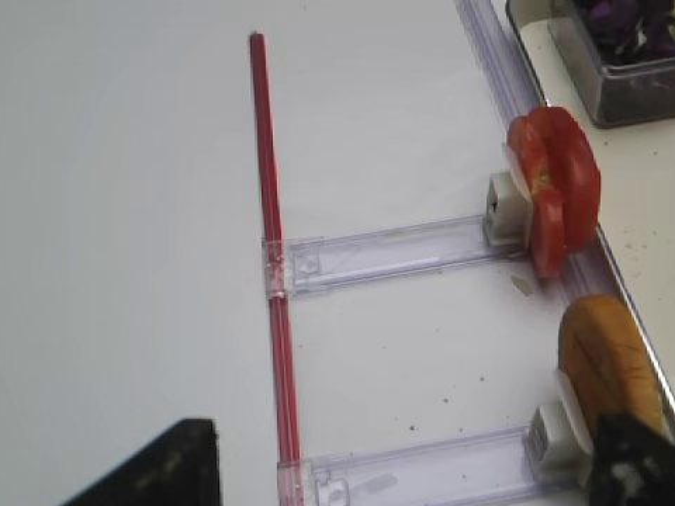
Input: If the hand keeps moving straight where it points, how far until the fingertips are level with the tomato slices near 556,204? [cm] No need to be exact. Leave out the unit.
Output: 24
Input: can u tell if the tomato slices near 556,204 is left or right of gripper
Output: right
